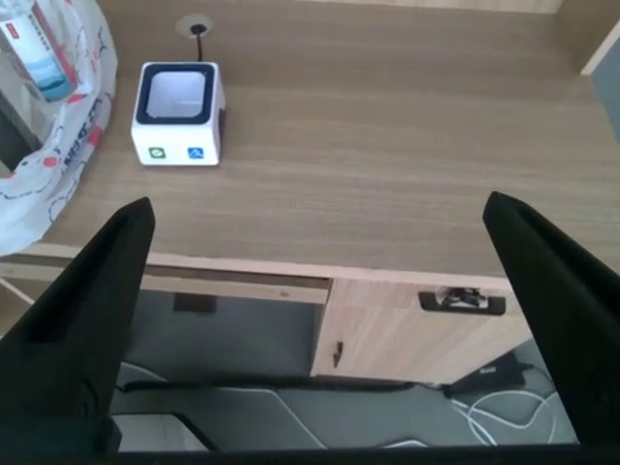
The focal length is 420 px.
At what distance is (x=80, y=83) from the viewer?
19.03 inches

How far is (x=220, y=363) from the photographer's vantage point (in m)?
1.089

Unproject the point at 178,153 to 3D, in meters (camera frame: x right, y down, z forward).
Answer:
(-0.155, -0.094, 0.488)

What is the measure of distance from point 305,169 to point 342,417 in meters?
0.762

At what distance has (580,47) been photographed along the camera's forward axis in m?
0.625

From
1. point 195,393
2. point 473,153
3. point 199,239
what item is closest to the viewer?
point 199,239

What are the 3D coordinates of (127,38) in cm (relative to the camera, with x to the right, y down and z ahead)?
(-28.3, -30.1, 63.2)

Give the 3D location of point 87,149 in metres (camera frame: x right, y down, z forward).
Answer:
(-0.262, -0.098, 0.478)

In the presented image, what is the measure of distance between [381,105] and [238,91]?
19.9 centimetres

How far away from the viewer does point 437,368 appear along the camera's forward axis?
2.918 ft

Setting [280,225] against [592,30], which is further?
[592,30]

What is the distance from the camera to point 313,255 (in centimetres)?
45.8

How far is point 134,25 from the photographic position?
2.129 ft

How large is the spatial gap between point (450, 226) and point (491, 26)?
0.399 metres

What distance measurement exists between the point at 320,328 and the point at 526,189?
37.6cm

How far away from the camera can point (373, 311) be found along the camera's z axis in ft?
2.034

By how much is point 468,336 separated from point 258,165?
44.1cm

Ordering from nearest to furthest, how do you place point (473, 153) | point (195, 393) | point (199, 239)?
1. point (199, 239)
2. point (473, 153)
3. point (195, 393)

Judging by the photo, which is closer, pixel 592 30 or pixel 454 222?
pixel 454 222

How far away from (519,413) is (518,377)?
0.088 meters

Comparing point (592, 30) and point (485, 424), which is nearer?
point (592, 30)

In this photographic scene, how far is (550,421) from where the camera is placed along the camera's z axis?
1.092 m

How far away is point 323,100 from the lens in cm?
58.2
